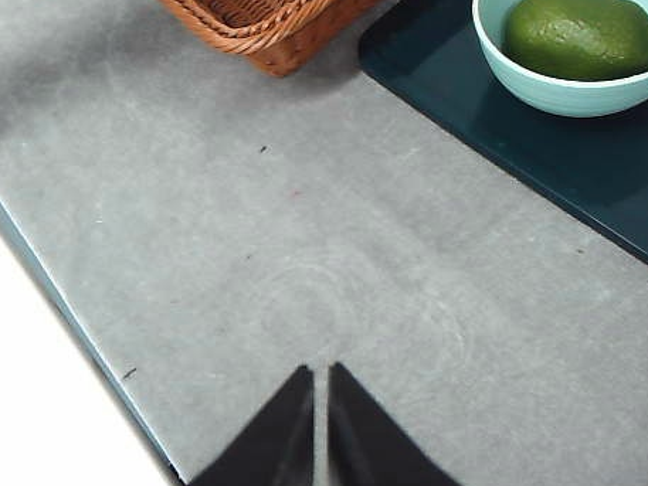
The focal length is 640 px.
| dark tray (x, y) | (645, 190) |
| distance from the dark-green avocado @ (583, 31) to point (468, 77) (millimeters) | 79 |
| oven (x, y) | not in view |
